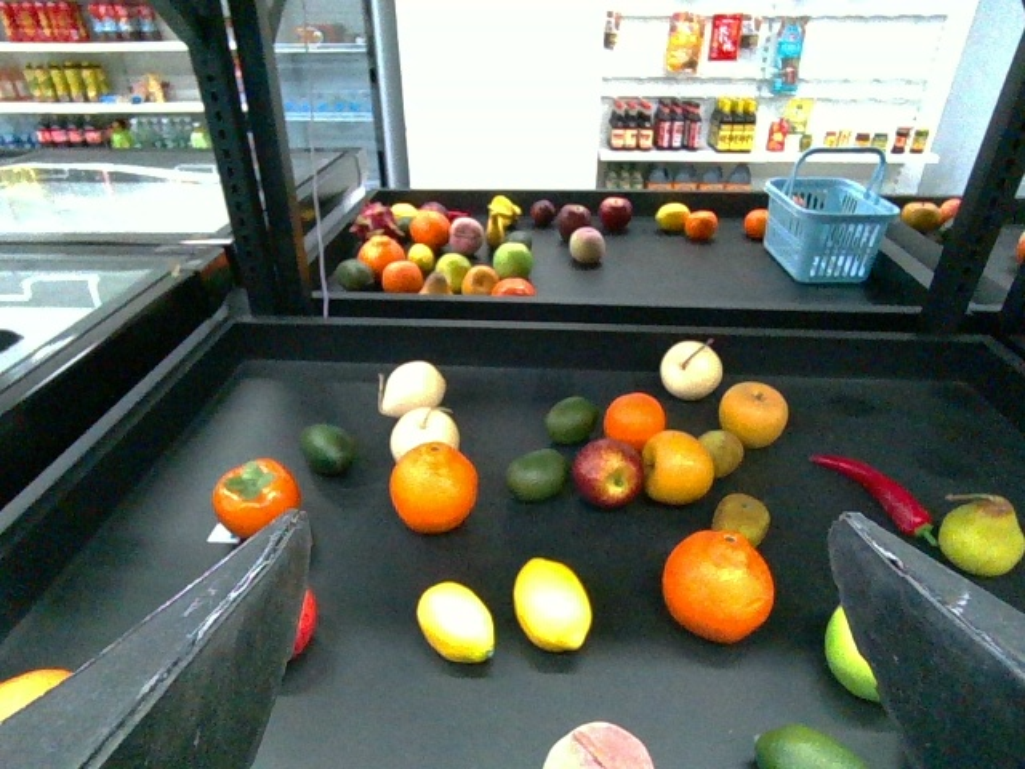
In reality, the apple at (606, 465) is 8cm wide.
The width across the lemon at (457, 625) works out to 7cm.
